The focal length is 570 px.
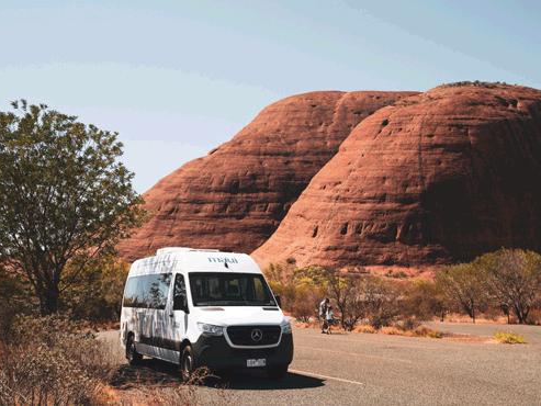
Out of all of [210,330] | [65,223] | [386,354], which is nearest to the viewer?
[210,330]

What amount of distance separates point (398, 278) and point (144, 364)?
162 feet

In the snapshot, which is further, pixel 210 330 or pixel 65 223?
pixel 65 223

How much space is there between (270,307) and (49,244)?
5.11m

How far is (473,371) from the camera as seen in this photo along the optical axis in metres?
12.9

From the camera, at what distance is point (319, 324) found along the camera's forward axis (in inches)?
1265

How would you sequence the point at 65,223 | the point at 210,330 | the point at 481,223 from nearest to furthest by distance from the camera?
the point at 210,330 < the point at 65,223 < the point at 481,223

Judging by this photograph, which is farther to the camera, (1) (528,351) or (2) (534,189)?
(2) (534,189)

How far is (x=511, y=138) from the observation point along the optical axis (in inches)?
2844

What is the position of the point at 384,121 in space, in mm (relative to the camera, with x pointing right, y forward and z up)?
(16116, 78991, 11534)

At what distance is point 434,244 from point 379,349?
49.6m

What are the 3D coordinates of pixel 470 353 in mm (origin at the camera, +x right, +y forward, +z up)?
(6100, 16921, -4613)

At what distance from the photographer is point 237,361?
10.8 meters

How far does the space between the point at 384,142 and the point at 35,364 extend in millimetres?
71417

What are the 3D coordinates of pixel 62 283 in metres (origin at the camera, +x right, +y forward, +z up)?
(-4.89, 13.71, -1.90)

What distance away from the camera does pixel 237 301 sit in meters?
12.1

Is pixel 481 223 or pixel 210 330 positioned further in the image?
pixel 481 223

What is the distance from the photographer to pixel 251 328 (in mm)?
11085

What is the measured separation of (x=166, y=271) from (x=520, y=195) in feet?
215

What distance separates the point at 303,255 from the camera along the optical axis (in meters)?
68.9

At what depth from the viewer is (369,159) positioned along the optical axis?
7432 centimetres

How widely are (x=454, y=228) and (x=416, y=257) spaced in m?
6.49

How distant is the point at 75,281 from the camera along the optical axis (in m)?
13.5
